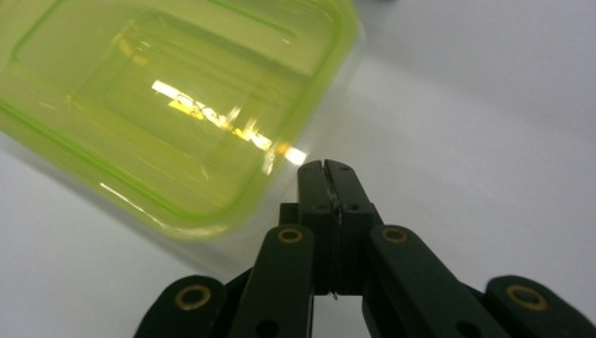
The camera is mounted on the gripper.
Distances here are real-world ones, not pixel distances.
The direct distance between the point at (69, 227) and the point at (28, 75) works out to 10 centimeters.
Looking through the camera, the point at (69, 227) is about 15 centimeters away.
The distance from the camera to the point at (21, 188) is 16 centimeters.
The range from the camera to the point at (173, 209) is 15 centimeters.
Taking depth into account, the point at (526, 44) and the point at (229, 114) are 17 centimeters apart.
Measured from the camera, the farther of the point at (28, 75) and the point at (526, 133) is the point at (28, 75).
